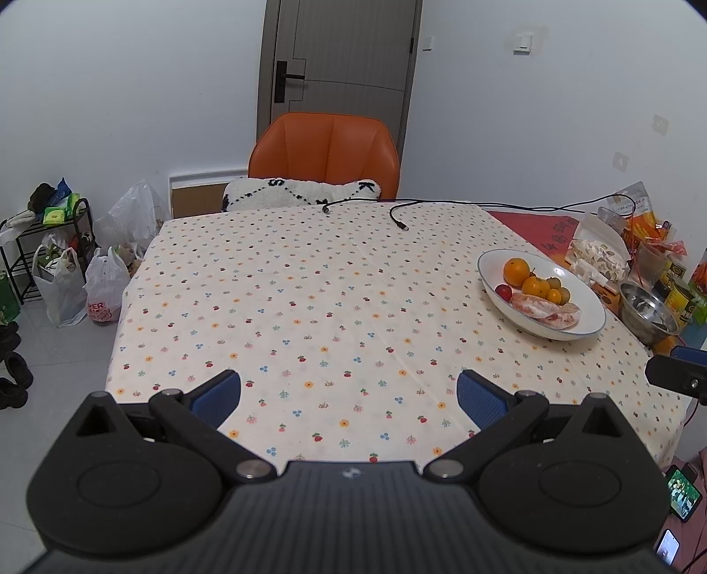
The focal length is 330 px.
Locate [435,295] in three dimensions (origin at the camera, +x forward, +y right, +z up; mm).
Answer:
(421, 109, -1)

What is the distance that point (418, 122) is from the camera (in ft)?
5.541

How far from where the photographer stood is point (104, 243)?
1328 mm

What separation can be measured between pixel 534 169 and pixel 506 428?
1295 millimetres

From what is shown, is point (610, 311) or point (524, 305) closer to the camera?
point (524, 305)

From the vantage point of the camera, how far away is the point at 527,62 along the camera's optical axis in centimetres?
91.4

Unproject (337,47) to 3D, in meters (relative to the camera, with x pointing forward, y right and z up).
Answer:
(1.408, -0.074, 1.341)

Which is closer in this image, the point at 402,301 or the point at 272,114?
the point at 402,301

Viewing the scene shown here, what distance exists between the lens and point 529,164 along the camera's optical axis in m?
1.069

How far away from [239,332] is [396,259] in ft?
0.858

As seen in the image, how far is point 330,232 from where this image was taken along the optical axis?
55.0 centimetres

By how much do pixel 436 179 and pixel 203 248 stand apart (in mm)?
1467

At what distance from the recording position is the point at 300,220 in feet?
1.901

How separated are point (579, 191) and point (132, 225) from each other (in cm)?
190.3

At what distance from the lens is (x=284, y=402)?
26.6 cm

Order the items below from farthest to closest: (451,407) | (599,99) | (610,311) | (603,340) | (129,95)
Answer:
(129,95) → (599,99) → (610,311) → (603,340) → (451,407)

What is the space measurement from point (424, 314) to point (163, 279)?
1.120ft

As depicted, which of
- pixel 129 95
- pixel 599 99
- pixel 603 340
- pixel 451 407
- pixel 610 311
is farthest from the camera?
pixel 129 95

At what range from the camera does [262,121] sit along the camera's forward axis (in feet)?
5.005

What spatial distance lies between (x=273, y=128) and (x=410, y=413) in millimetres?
989

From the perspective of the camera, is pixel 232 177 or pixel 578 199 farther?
pixel 232 177

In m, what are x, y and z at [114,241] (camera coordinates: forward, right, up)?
(1.326, -1.192, 0.271)

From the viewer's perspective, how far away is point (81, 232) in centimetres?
129.5
